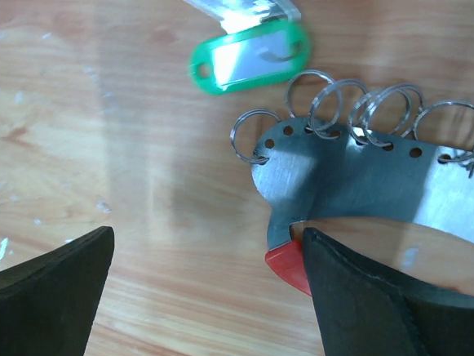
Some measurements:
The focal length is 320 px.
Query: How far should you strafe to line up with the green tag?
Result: right by 0.9 inches
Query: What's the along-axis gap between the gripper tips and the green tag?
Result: 1.5 inches
